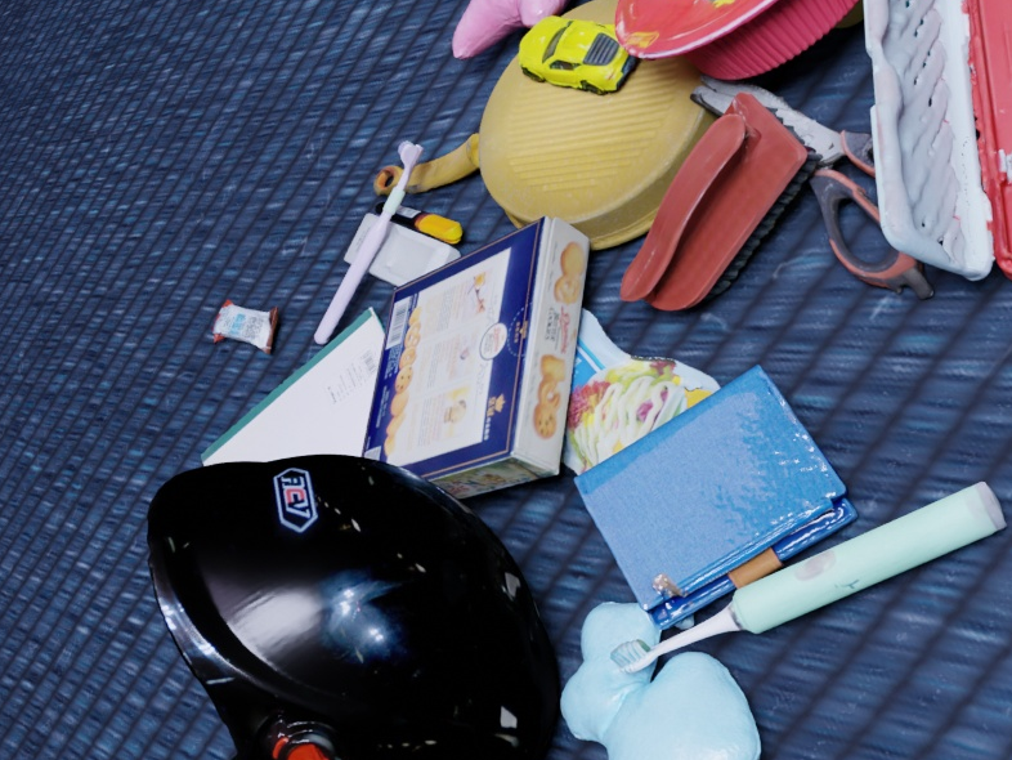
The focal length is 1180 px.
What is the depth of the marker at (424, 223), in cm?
98.3
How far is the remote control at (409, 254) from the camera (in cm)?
99.1
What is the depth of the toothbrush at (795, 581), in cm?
63.7
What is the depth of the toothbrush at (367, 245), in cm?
98.9
